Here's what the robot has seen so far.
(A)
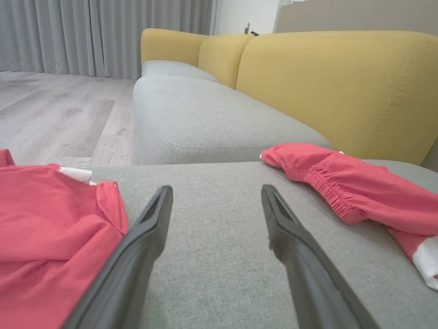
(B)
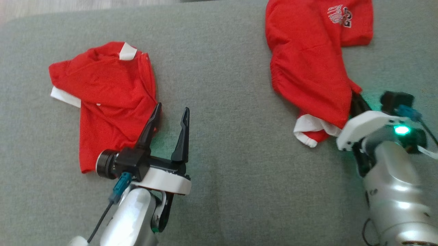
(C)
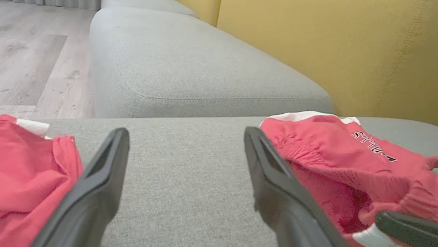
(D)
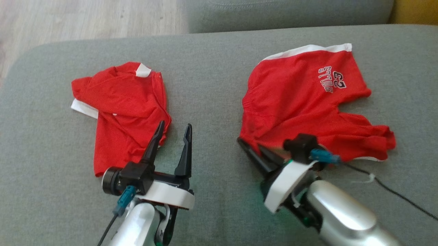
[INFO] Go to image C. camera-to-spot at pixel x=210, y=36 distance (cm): 102.7
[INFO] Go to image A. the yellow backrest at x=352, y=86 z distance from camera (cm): 70.5
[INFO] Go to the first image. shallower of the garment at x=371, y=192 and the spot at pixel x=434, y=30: garment at x=371, y=192
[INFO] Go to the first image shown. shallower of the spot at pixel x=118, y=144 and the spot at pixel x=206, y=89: spot at pixel x=206, y=89
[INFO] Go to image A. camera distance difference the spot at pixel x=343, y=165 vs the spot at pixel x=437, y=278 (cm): 9.6
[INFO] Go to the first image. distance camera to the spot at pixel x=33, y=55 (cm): 271.6
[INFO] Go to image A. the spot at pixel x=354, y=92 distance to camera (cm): 69.8
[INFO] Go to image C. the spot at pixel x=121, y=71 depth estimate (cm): 63.8
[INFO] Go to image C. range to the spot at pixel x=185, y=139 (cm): 35.0
